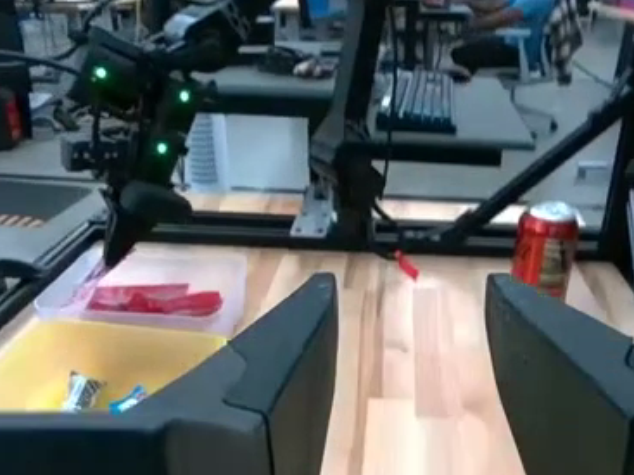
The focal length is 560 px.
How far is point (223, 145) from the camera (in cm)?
233.4
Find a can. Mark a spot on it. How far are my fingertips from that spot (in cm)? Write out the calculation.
Where the fingertips would meet: at (414, 297), depth: about 11.0 cm
Can: at (548, 237), depth: about 59.9 cm
Forward = object depth - fingertip depth = 59.9 - 11.0 = 48.9 cm
Right of the fingertips: about 18.9 cm
Down from the fingertips: about 2.2 cm
Distance = sqrt(forward^2 + right^2 + down^2) = sqrt(48.9^2 + 18.9^2 + 2.2^2) = 52.5 cm
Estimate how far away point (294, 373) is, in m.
0.07
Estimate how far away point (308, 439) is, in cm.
7.9
